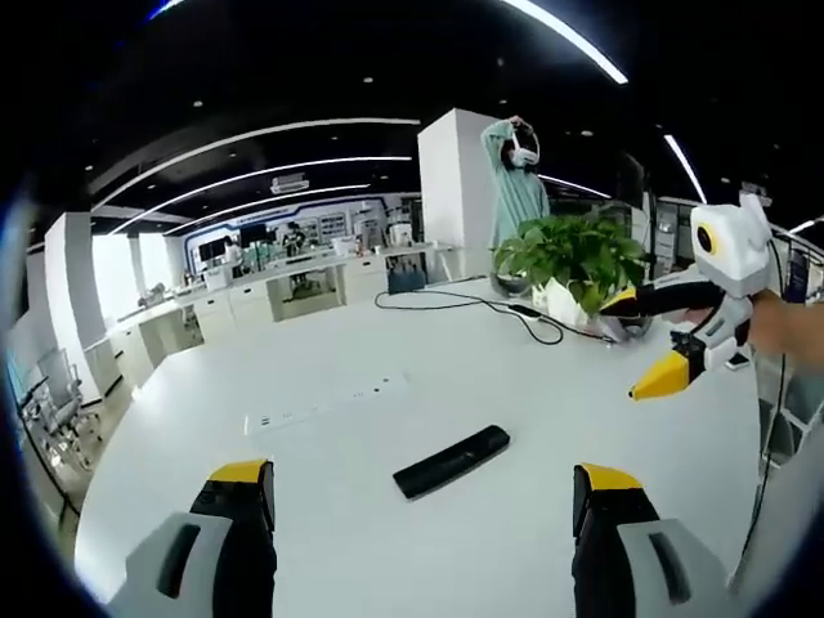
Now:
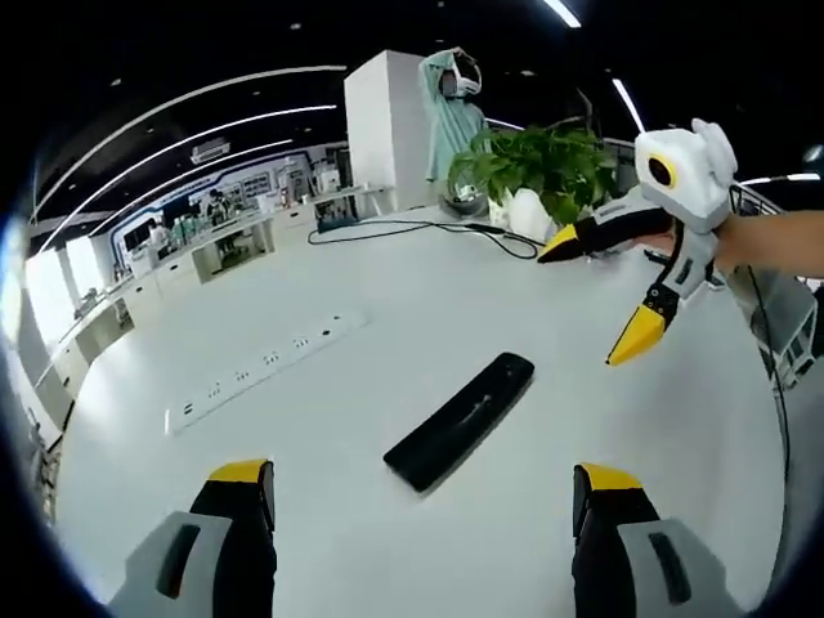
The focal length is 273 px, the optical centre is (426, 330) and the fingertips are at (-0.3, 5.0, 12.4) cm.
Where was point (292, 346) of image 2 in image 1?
[347, 396]
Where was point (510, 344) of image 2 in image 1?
[504, 419]
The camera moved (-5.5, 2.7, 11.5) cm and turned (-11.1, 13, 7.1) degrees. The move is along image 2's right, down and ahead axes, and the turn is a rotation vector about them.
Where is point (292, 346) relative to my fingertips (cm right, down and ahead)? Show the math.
Match in image 1: (347, 396)
Lens distortion: too large to triangulate
Depth by eye: about 30.6 cm
Right of the camera: about -16.4 cm
Down from the camera: about 2.0 cm
Offset = (right, down, depth) - fingertips = (-16.4, 2.0, 30.6) - (-0.3, 5.0, 12.4) = (-16.1, -3.0, 18.2) cm
Is that point where the fingertips would close? no
